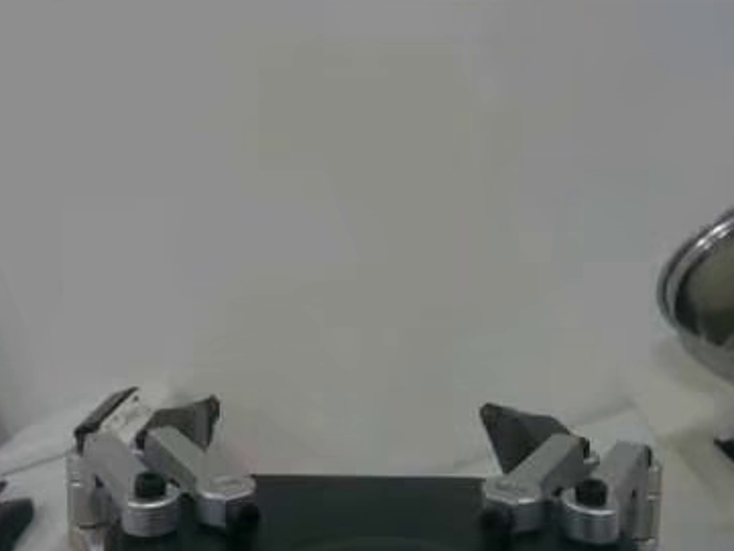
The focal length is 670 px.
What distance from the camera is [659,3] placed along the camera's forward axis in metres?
0.593

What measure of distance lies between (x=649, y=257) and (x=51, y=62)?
0.625 meters

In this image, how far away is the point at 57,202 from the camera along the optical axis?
0.691 meters

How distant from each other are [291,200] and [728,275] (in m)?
0.389

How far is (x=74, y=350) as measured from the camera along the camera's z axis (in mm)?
733

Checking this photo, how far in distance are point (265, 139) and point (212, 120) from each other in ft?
0.186

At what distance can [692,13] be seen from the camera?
0.593 meters

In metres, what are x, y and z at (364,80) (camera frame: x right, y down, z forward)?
(-0.003, -0.186, 0.633)

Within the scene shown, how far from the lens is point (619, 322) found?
0.676 meters

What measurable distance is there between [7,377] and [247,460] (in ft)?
0.965

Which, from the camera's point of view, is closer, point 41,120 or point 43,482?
point 43,482

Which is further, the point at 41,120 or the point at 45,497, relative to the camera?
the point at 41,120

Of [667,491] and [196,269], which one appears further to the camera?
[196,269]

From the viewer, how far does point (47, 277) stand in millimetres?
713

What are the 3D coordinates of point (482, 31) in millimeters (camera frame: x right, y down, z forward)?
(105, -224, 613)

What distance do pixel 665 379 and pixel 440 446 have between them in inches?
15.38

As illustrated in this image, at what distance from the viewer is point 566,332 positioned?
26.87 inches

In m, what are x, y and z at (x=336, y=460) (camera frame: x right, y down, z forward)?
(-0.035, 0.201, 0.739)

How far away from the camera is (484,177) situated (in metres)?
0.648

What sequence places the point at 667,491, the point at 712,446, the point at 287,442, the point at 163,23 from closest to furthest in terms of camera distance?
the point at 712,446
the point at 667,491
the point at 163,23
the point at 287,442

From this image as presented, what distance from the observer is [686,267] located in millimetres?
436

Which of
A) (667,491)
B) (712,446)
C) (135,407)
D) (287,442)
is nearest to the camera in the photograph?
(712,446)

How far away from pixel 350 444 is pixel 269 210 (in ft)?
0.879
